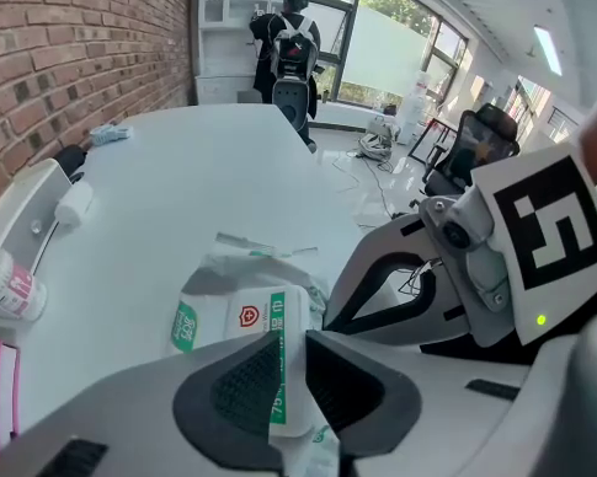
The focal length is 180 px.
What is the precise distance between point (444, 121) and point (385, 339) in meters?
4.508

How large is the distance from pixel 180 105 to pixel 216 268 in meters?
1.945

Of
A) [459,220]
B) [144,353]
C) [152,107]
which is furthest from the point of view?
[152,107]

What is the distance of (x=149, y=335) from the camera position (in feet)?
0.403

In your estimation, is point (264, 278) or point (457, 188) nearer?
point (264, 278)

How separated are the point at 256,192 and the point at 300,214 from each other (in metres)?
0.076

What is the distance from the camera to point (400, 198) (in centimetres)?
180.3

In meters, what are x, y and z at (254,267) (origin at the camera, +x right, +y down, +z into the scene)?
(-0.035, 0.023, 0.141)

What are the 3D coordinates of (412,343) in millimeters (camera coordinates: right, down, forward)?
(76, 69, 102)

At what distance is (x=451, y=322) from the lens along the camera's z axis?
0.093m

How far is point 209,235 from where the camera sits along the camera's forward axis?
20.3 cm

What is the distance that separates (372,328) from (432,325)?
40 mm

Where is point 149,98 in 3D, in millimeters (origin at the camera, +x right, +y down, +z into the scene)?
(-802, -774, 697)

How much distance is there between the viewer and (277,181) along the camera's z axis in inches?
11.58

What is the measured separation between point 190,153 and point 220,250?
0.296 metres

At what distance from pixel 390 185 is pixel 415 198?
0.315 meters

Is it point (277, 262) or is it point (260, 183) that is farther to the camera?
point (260, 183)

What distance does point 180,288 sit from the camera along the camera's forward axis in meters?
0.156

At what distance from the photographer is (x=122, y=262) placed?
0.157 m

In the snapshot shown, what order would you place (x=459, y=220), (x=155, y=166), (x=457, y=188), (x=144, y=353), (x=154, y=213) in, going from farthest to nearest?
(x=457, y=188) > (x=155, y=166) > (x=154, y=213) > (x=144, y=353) > (x=459, y=220)

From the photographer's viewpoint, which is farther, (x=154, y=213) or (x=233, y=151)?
(x=233, y=151)

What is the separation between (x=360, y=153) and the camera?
2.281 m

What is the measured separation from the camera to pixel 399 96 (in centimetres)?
272.3
